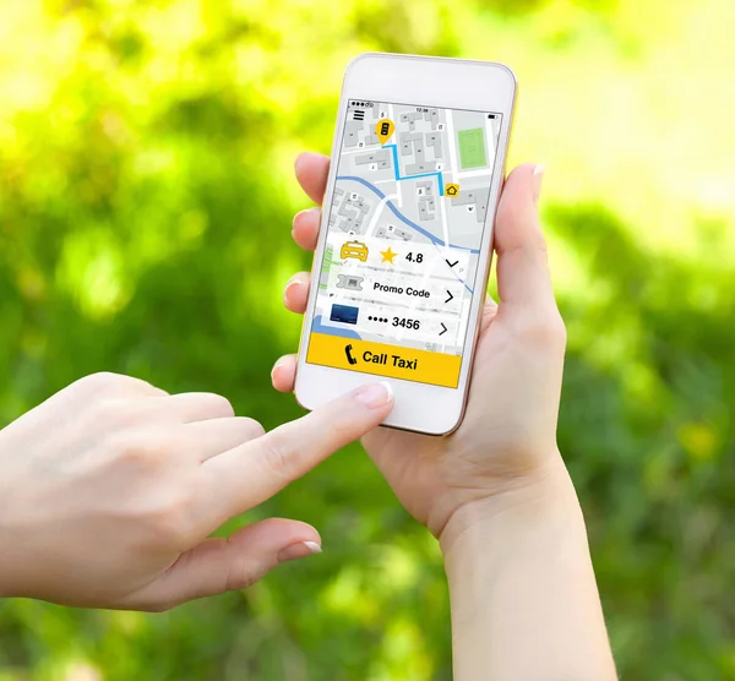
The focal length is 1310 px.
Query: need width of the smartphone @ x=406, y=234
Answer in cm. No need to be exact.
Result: about 6 centimeters
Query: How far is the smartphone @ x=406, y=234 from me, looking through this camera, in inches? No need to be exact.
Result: about 18 inches
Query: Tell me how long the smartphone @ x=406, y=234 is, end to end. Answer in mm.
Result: about 132 millimeters
